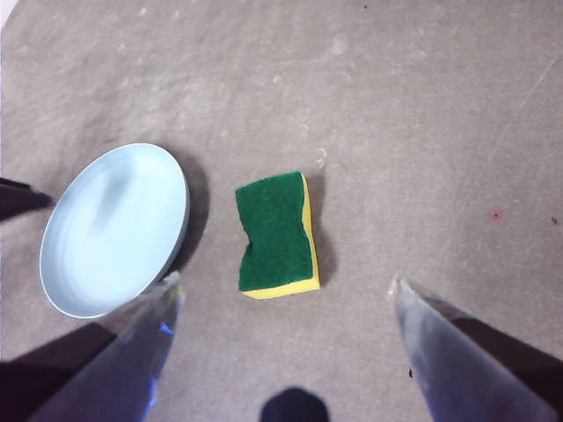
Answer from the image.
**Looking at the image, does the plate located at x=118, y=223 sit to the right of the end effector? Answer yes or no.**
no

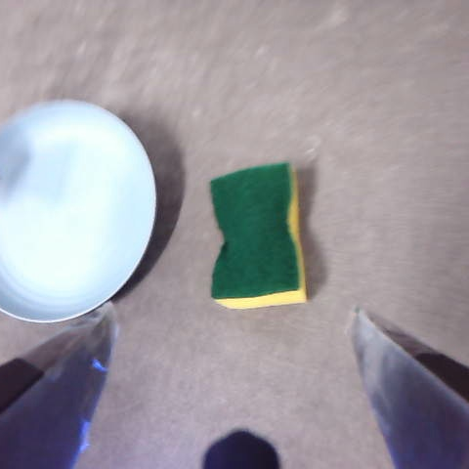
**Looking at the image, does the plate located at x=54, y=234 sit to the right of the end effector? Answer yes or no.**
no

